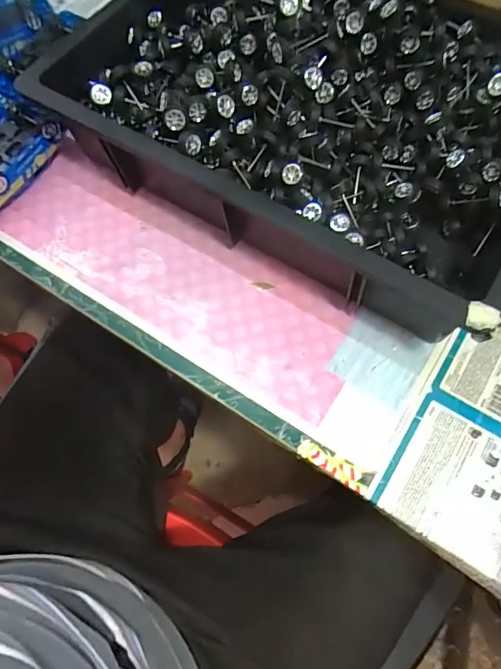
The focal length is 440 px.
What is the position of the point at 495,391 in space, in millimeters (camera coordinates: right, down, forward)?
(207, 48, 356)

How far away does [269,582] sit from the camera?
1.314 ft

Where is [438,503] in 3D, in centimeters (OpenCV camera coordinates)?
(14.4, 12.9, 32.6)

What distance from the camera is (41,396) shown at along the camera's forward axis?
56.5 centimetres

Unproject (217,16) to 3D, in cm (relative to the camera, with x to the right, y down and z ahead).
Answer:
(-3.0, -30.6, 42.6)

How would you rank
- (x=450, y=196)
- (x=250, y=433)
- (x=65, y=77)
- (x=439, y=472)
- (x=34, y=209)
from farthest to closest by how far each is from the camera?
1. (x=250, y=433)
2. (x=34, y=209)
3. (x=65, y=77)
4. (x=450, y=196)
5. (x=439, y=472)

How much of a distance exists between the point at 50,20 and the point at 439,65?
18.32 inches

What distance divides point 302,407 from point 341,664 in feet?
0.718

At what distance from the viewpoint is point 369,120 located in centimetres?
39.0

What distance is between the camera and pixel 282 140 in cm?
39.7

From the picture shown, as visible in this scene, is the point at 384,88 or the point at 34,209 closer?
the point at 384,88

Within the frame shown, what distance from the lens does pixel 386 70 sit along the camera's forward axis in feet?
1.293

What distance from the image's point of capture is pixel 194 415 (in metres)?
1.071

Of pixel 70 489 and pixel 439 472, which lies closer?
pixel 439 472

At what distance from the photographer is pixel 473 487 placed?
32.9 cm

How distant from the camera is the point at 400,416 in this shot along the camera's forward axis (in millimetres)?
353

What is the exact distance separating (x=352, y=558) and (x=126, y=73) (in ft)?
1.599

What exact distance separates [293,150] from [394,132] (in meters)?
0.094

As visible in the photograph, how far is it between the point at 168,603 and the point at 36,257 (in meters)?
0.344

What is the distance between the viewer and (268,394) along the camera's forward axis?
36.9 centimetres

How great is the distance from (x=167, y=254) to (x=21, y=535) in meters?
0.296

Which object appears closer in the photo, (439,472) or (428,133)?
(439,472)

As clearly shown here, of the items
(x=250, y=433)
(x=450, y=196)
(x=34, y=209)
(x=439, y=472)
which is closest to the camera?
(x=439, y=472)
